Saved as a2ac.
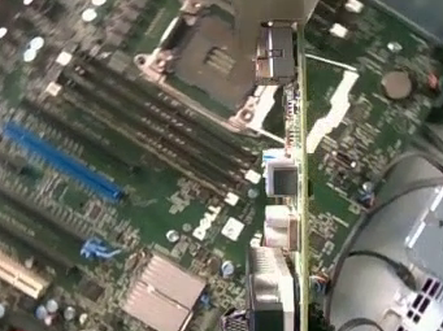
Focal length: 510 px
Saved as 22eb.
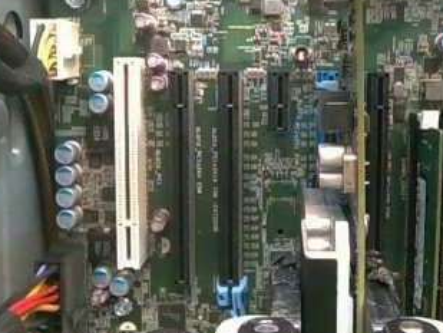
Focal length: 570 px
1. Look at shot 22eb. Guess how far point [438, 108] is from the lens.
Approximately 9.0 inches.
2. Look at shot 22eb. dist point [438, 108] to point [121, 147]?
The distance is about 5.2 inches.
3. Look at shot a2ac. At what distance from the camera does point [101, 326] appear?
Depth: 14.0 inches.
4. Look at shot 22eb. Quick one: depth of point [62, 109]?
Its depth is about 9.7 inches.
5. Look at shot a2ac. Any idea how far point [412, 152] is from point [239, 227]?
I'd say 5.3 inches.
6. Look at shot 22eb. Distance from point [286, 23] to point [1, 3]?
Best guess: 4.3 inches.
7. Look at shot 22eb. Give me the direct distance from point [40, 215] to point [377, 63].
That's roughly 6.2 inches.
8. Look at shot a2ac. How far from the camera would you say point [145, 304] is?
It's roughly 13.6 inches from the lens.
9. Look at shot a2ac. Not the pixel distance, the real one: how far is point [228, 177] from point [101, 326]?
It's about 5.3 inches.
